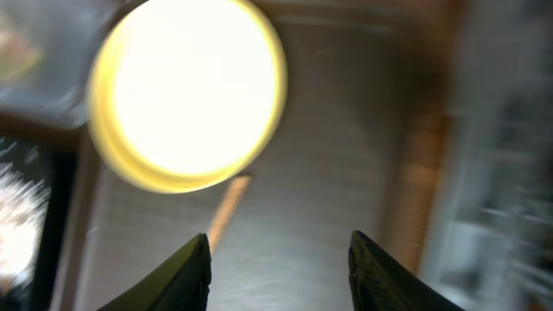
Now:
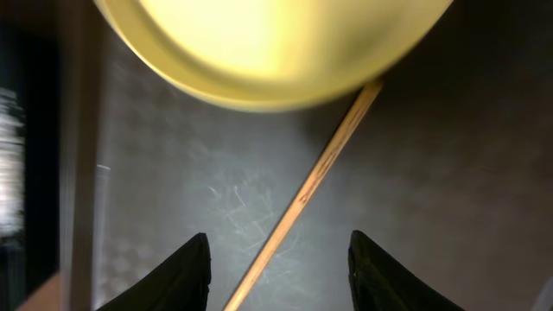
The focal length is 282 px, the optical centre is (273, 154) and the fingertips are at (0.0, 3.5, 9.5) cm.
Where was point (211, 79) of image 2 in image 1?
[168, 179]
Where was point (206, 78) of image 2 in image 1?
[165, 179]
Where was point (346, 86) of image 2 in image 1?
[233, 172]
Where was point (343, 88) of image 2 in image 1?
[232, 173]
